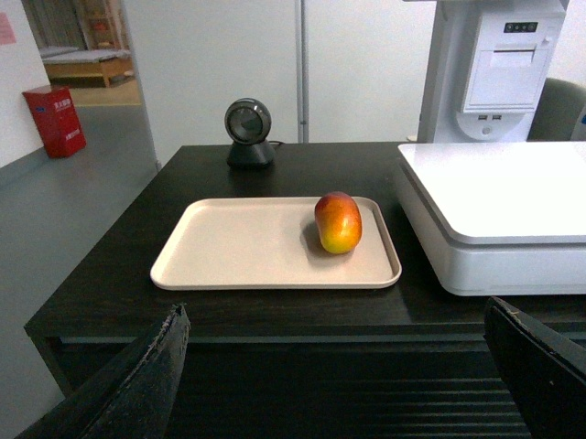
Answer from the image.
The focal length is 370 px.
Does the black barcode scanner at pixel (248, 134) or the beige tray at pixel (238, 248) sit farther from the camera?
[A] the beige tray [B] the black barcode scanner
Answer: [B] the black barcode scanner
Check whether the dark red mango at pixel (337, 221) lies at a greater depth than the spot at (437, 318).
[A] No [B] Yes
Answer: [B] Yes
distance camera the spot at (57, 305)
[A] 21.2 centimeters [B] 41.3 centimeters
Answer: [B] 41.3 centimeters
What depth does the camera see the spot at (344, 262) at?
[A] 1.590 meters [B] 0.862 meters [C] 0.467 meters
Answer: [C] 0.467 meters
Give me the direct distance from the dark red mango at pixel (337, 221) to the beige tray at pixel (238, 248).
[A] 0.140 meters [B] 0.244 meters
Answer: [A] 0.140 meters
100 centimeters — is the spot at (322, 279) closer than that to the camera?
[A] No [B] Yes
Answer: [B] Yes
